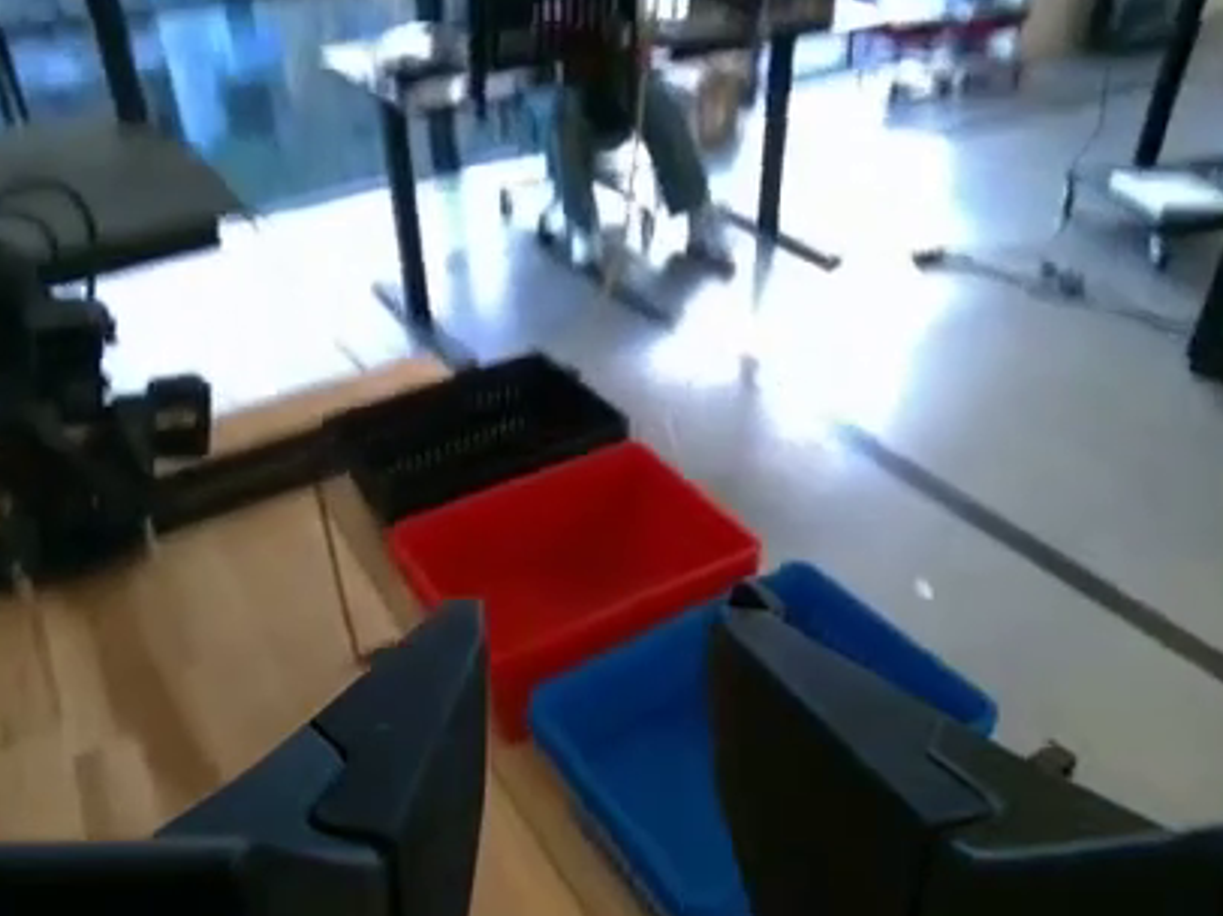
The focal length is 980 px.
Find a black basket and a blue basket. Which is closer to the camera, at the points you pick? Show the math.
Black basket: pixel (441, 441), depth ≈ 64.9 cm
Blue basket: pixel (622, 727), depth ≈ 45.0 cm
Depths: 45.0 < 64.9
Answer: blue basket
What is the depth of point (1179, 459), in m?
2.19
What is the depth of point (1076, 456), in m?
2.20
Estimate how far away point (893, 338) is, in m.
2.65
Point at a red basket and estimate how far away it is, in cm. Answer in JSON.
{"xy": [594, 543], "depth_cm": 55.4}
